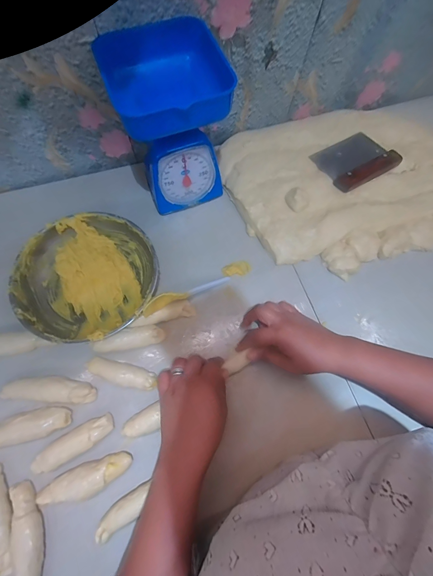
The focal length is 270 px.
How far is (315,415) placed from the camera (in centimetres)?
39.1

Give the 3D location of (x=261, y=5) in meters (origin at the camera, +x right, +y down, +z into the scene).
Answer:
(0.062, -0.394, 0.376)

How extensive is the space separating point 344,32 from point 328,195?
0.268 metres

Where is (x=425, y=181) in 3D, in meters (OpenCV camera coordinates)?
(0.382, -0.194, 0.494)

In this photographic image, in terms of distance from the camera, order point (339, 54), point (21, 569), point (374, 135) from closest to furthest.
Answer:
point (21, 569)
point (339, 54)
point (374, 135)

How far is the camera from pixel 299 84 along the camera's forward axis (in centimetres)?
51.9

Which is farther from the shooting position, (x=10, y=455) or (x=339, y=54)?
(x=339, y=54)

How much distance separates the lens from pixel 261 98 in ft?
1.682

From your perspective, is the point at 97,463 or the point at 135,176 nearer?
the point at 97,463

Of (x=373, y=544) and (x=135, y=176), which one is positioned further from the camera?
(x=135, y=176)

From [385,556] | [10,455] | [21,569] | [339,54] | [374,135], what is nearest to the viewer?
[385,556]

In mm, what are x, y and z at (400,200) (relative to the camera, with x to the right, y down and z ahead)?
(324, -155, 476)

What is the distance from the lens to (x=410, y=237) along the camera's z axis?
0.464 metres

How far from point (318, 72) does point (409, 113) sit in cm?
28.5

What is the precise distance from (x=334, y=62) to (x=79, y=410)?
0.720 m

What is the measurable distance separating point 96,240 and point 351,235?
0.423 metres

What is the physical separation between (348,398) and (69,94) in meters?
0.592

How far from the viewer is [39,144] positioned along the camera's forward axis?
0.439 m

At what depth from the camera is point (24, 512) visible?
0.317 meters

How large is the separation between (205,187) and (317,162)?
22.0 cm

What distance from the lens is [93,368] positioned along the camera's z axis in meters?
0.376

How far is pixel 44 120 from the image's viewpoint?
1.344 feet

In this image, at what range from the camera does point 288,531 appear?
0.214m
